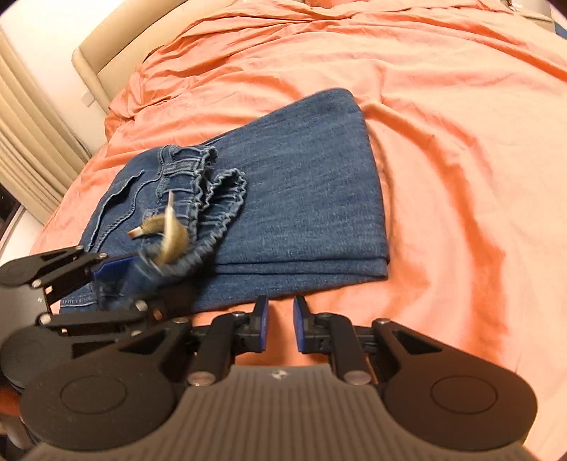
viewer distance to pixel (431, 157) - 174 millimeters.
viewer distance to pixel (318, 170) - 211 millimeters.
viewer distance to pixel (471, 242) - 127 millimeters.
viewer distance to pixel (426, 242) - 142 millimeters.
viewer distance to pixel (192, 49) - 690 millimeters.
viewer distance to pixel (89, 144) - 1436 millimeters.
